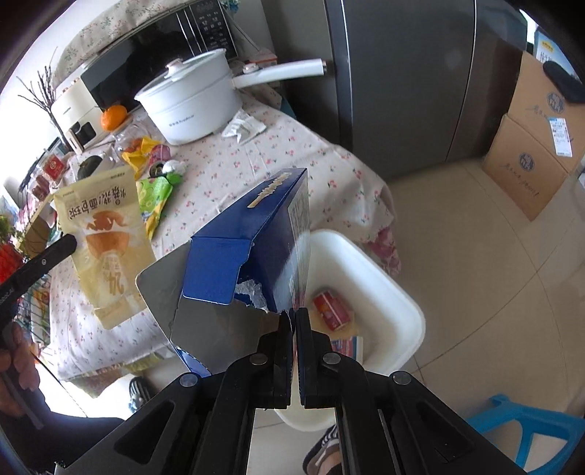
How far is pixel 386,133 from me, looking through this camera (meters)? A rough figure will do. 0.47 m.
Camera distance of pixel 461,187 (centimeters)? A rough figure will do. 61 cm.
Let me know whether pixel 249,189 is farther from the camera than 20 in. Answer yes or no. No.
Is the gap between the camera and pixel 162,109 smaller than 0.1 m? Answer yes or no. No.
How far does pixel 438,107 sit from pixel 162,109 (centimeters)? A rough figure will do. 68 cm.
